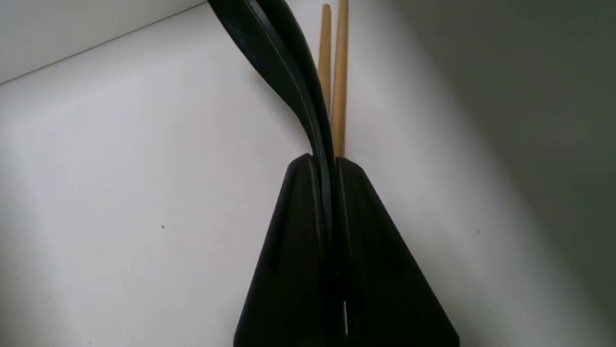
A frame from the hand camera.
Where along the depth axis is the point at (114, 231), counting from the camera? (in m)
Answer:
About 0.174 metres.
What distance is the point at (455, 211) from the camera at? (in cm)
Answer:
About 16.4 centimetres.
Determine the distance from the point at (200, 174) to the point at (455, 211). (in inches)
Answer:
About 4.9 inches.
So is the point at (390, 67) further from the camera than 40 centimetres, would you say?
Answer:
No.
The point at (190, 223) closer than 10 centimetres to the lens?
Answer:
No.
